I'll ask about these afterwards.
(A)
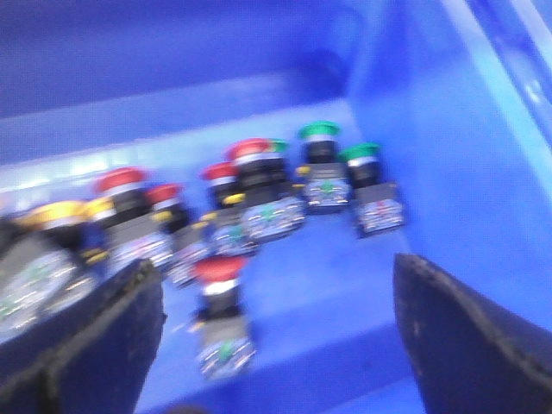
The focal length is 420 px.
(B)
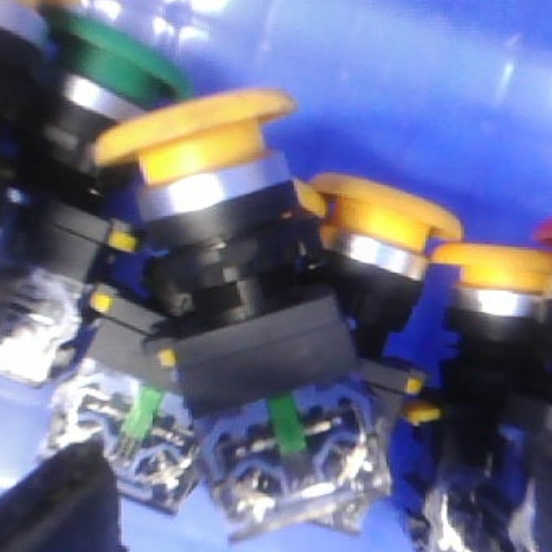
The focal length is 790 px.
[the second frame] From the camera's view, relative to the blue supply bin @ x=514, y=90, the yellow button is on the left.
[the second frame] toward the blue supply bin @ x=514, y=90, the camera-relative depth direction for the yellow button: farther
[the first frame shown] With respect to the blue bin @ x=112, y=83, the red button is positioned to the right in the frame.
